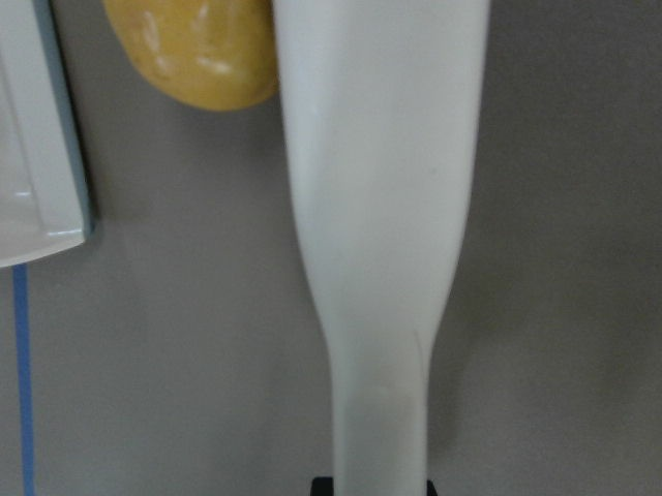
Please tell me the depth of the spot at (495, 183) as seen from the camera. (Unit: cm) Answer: 14.4 centimetres
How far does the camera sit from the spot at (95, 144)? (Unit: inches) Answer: 7.9 inches
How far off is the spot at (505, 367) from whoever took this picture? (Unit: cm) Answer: 16.1 centimetres
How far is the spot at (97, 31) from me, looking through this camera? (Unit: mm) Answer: 184 millimetres
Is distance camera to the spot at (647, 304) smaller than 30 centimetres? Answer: Yes
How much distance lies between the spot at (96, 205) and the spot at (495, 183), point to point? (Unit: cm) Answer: 16.8 centimetres
